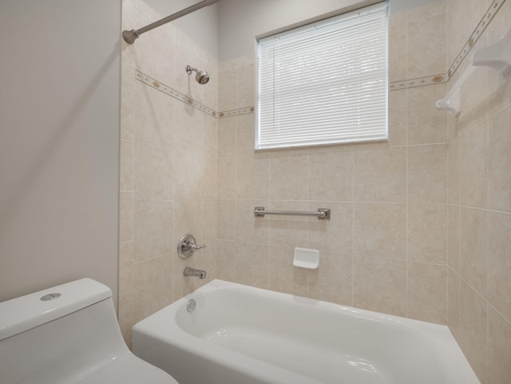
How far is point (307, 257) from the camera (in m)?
1.60
